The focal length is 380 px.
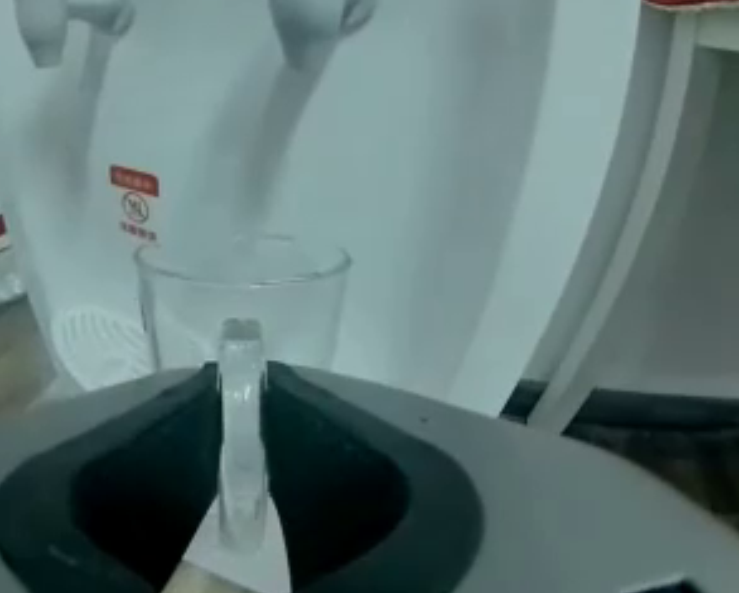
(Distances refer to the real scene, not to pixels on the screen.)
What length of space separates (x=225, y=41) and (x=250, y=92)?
21 mm

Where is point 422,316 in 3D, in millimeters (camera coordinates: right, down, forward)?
(21, 8, 165)

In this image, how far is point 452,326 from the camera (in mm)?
159

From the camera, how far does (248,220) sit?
0.156m

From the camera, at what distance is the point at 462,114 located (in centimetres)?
11.3

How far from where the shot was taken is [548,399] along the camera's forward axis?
0.738 meters

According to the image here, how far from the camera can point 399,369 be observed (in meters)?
0.186

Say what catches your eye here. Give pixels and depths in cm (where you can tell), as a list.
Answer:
- drip tray [92, 346]: 20.8 cm
- clear glass cup [243, 286]

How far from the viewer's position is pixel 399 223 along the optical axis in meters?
0.143

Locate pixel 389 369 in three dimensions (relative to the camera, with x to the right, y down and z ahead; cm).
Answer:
(1.0, 3.4, 18.8)

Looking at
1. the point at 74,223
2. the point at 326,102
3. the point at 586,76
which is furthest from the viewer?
the point at 74,223

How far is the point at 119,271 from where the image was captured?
19.0cm

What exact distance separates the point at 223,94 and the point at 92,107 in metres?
0.075

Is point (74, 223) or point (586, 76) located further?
point (74, 223)

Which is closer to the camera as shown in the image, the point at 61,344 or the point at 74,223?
the point at 74,223

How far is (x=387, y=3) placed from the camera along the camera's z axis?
95 mm

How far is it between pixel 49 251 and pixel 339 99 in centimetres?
19.8

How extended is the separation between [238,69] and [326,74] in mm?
34
